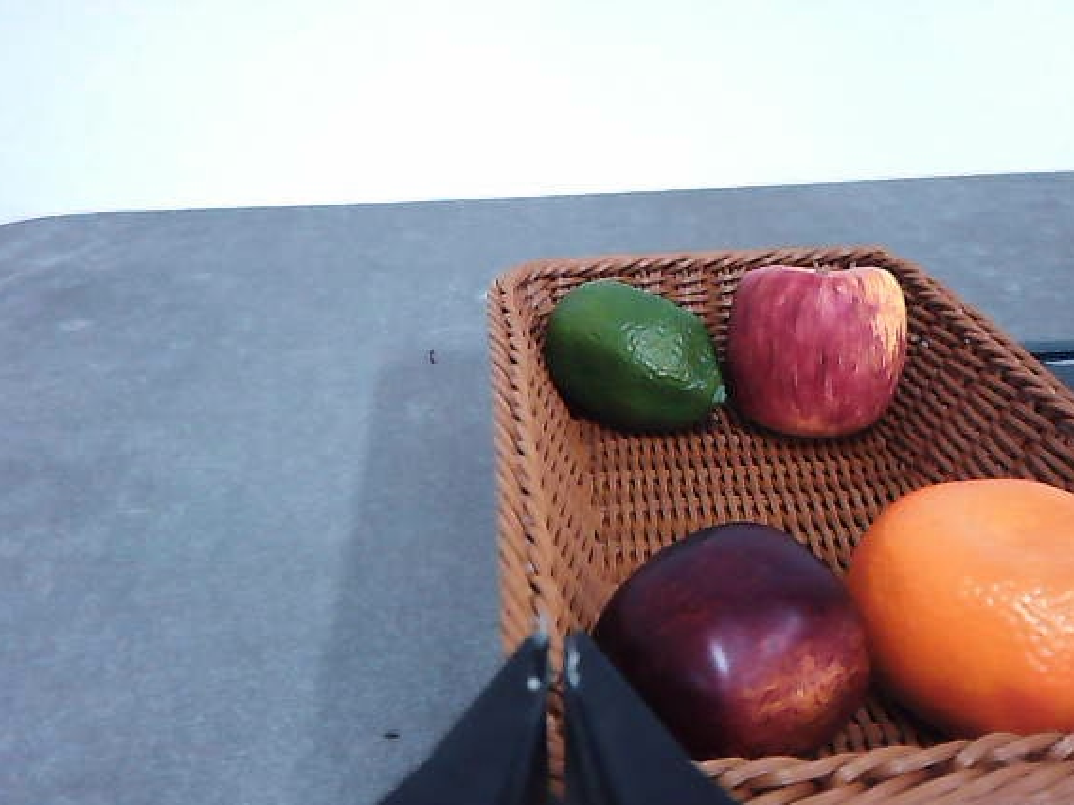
[request] How about the green avocado, does it exceed 8 centimeters across?
Options: Yes | No
[reply] No
[request] Please estimate the real-world length of the green avocado, taking its longest visible dimension.
Options: 13.1 centimeters | 8.3 centimeters
[reply] 8.3 centimeters
[request] How far is the dark red apple located at (737, 637) to the green avocado located at (633, 355)?
Options: 17.1 centimeters | 27.6 centimeters
[reply] 17.1 centimeters
